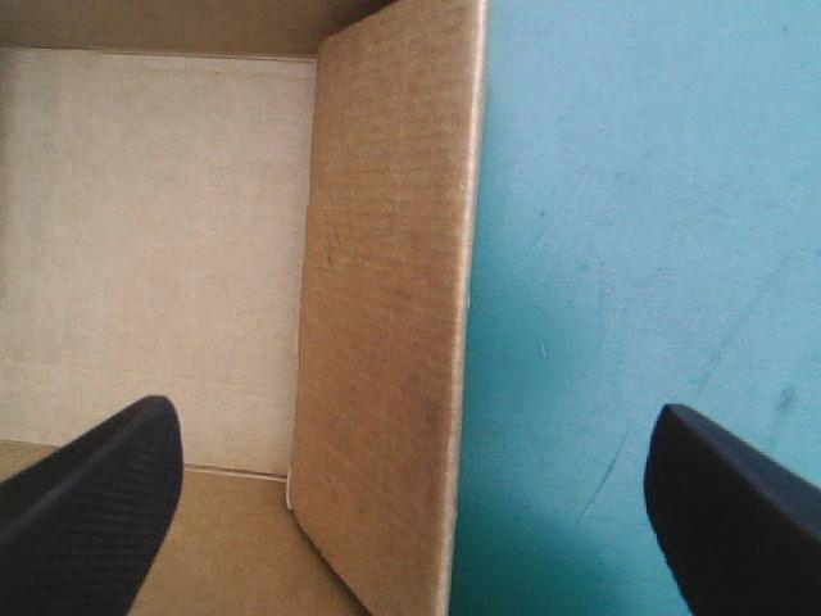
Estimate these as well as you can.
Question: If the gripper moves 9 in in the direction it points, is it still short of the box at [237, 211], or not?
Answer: no

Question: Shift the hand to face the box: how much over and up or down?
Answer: 3.0 in to the left and 0.1 in up

